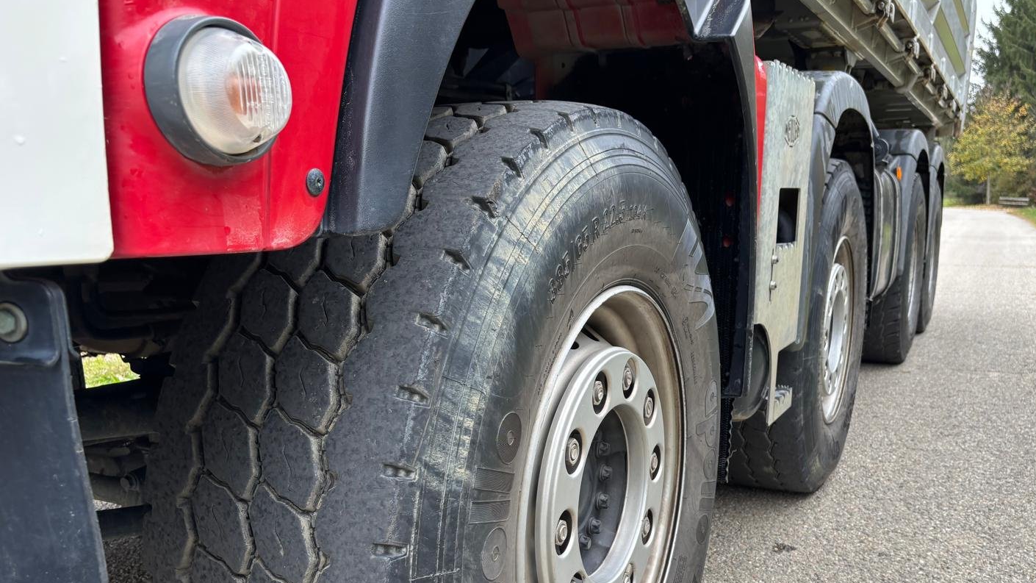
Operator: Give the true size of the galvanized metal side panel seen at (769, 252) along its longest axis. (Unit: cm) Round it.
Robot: around 95 cm
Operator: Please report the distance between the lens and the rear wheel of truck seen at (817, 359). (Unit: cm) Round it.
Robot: The camera is 412 cm from the rear wheel of truck seen at (817, 359).
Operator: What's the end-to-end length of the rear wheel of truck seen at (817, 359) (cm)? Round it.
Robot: Approximately 106 cm.
